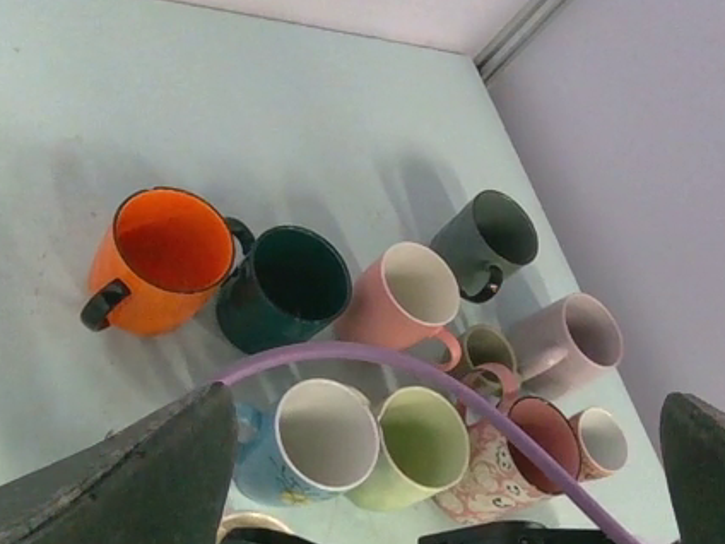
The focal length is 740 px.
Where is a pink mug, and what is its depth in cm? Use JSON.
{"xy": [402, 310], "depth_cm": 61.1}
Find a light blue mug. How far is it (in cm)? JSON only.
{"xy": [306, 440], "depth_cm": 56.8}
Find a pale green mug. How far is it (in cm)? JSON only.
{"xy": [411, 404], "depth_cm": 61.8}
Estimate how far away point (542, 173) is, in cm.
104.1
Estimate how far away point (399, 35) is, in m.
0.943
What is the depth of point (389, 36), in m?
0.934
